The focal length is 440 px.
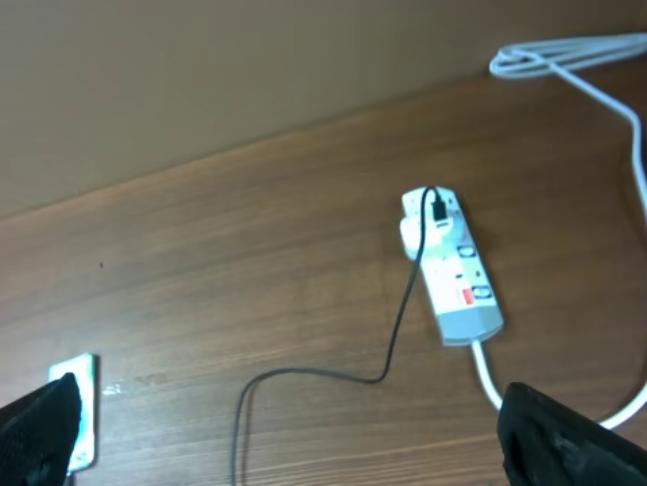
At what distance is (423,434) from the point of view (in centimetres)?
44.7

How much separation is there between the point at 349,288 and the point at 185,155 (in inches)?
15.38

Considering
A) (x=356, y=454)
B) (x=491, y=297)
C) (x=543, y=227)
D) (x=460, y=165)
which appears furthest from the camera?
(x=460, y=165)

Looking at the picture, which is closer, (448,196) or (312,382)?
(312,382)

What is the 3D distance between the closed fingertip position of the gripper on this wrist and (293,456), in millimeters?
412

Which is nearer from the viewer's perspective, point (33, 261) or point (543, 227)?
point (543, 227)

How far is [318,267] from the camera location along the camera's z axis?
0.579 meters

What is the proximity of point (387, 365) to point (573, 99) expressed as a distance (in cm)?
46.4

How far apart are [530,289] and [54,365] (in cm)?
62.3

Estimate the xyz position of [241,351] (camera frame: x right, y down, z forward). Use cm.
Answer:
(-10.1, 13.4, 53.6)

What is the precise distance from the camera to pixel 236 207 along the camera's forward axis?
26.30 inches

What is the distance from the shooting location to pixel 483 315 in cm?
47.6

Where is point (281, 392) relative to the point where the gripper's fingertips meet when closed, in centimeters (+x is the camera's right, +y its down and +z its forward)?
(-4.2, 13.6, 40.4)

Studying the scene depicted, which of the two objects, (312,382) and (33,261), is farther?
(33,261)

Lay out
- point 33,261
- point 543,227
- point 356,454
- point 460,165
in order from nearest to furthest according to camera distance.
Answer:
point 356,454 → point 543,227 → point 460,165 → point 33,261

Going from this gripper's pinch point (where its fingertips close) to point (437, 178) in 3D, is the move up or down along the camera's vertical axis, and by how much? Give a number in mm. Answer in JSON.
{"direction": "up", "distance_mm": 123}

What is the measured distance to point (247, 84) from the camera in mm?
650

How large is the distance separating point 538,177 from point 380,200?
0.661 feet

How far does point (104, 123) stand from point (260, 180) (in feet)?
0.859

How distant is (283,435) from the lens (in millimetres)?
472

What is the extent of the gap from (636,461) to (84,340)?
0.663 meters

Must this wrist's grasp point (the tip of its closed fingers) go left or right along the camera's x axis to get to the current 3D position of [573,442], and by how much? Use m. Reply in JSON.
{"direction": "right", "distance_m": 0.048}

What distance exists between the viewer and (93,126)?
2.171 feet

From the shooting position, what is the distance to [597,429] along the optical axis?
0.245 ft

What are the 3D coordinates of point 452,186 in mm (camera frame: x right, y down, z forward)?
(172, -75, 603)

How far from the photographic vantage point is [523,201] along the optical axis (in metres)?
0.568

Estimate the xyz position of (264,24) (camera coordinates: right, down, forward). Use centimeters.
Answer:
(-8.0, -29.4, 58.3)
